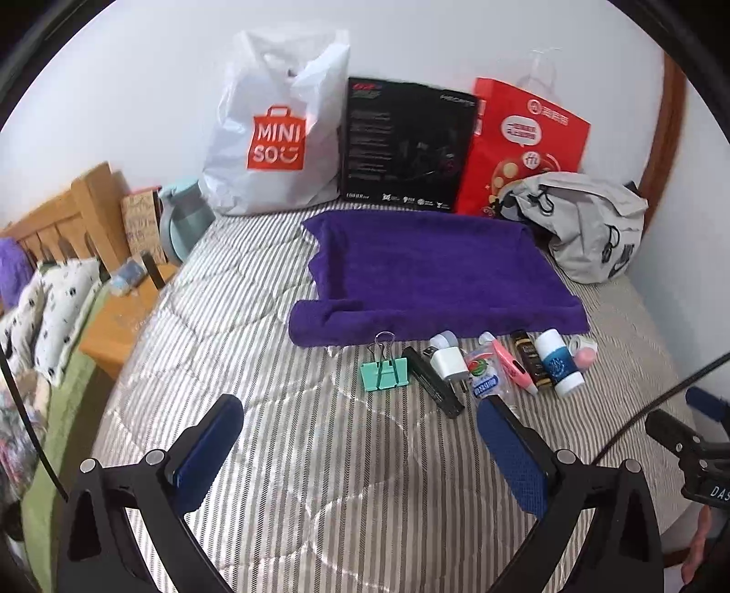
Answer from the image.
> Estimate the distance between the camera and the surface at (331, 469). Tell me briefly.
202 mm or so.
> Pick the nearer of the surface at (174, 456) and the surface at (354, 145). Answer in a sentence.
The surface at (174, 456) is closer.
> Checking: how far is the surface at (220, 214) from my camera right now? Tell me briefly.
About 441 mm.
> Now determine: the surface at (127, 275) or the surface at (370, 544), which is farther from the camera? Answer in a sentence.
I'd go with the surface at (127, 275).
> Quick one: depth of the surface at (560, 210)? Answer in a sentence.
I'd say 342 mm.
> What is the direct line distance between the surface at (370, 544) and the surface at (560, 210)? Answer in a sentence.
It comes to 499 mm.
